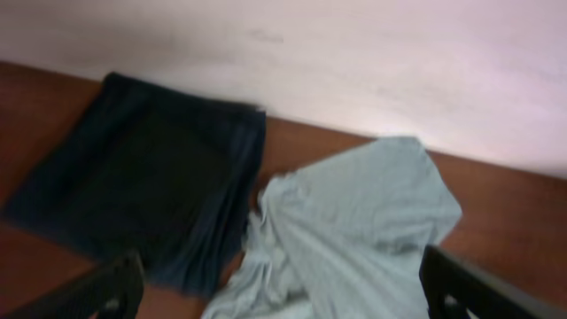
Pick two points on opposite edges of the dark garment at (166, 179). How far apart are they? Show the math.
Physical size ≈ 25.5 cm
Edge pixels: (66, 137), (247, 213)
Size in the image = √((247 − 66)² + (213 − 137)²) = 196 px
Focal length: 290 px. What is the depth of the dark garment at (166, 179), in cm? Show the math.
Distance = focal length × physical size / size in the image = 290 × 25.5 / 196 = 37.7 cm
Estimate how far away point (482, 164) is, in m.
0.452
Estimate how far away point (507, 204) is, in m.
0.433
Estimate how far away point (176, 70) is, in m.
0.381
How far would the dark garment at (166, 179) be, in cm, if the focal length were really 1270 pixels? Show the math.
Distance = focal length × physical size / size in the image = 1270 × 25.5 / 196 = 165.2 cm
